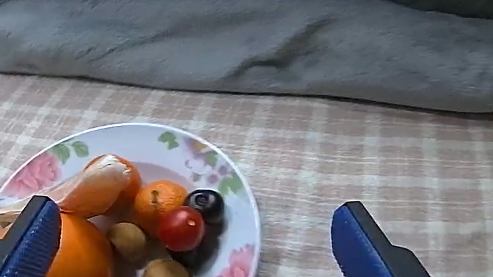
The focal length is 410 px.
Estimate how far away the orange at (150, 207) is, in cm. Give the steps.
True size: about 3.4 cm
Opposite edges: (136, 222), (176, 182)
Size in pixels = sqrt((176 - 136)^2 + (222 - 182)^2) = 57 px
Distance = focal length * true size / size in pixels = 410 * 3.4 / 57 = 24.5 cm
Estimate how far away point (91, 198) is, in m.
0.21
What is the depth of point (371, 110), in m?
0.32
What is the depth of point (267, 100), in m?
0.34
